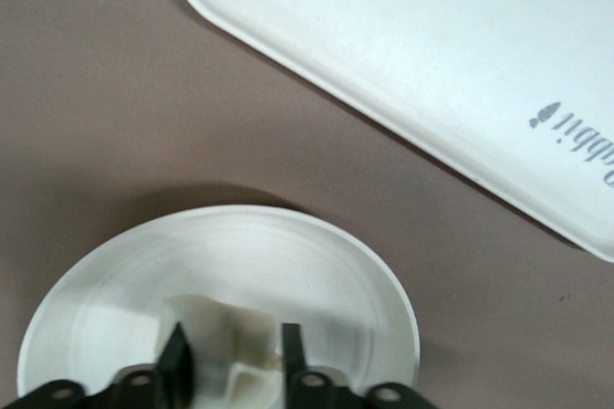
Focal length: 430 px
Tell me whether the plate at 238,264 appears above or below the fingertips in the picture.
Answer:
above
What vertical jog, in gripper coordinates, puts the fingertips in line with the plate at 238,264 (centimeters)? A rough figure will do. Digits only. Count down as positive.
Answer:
-3
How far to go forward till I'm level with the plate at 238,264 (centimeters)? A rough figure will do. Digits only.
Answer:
4
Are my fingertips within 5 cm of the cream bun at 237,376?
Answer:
yes
